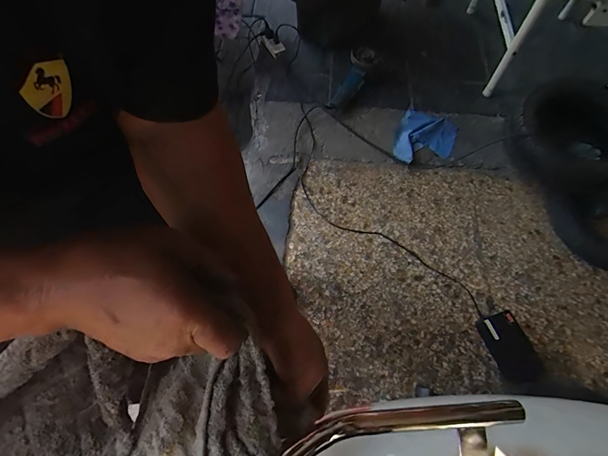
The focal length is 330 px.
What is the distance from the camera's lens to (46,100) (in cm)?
18.7

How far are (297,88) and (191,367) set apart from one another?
119.4cm

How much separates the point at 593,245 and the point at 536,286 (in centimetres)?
30.2

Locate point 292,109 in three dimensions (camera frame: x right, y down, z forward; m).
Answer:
(-0.041, -0.443, 1.249)

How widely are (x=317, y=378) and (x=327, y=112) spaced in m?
1.101

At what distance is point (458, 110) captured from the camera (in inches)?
52.28

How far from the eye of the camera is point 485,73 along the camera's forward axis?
4.032ft

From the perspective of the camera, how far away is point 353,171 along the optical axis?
1.221 metres

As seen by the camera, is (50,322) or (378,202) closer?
(50,322)

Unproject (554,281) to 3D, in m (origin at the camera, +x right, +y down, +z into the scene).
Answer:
(0.761, 0.161, 1.015)

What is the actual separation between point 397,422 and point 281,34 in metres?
1.444

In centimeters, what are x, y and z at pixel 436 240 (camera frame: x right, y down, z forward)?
(43.3, 4.1, 109.5)

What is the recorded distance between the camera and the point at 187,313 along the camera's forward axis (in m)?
0.199

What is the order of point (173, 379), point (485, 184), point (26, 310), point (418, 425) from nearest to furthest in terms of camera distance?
point (26, 310), point (173, 379), point (418, 425), point (485, 184)

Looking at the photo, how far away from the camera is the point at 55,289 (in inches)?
7.36

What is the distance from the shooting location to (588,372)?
0.899 meters

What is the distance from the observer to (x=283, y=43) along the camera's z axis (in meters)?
1.343

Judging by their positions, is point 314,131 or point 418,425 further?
point 314,131

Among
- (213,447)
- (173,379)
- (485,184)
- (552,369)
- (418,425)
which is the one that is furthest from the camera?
(485,184)

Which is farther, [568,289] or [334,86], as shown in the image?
[334,86]

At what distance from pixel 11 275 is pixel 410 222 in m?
1.077

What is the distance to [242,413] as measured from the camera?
243mm

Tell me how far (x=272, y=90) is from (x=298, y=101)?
0.427 feet
